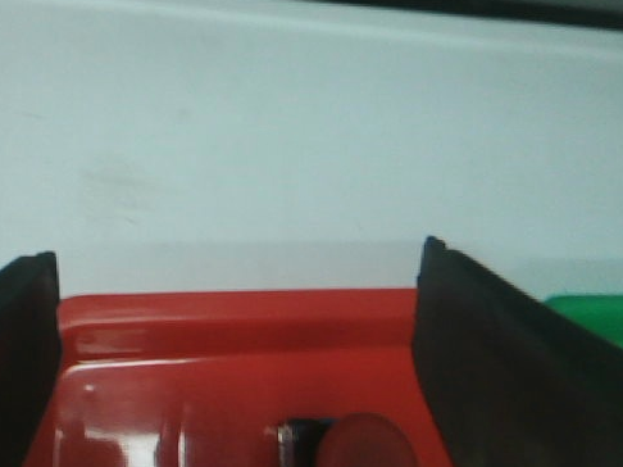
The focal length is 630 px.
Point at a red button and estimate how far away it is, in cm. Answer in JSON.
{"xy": [363, 450], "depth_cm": 22.8}
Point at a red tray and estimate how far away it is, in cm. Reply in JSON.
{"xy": [178, 384], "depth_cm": 29.5}
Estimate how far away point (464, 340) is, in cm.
9.5
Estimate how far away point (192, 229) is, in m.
0.331
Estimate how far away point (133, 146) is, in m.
0.343
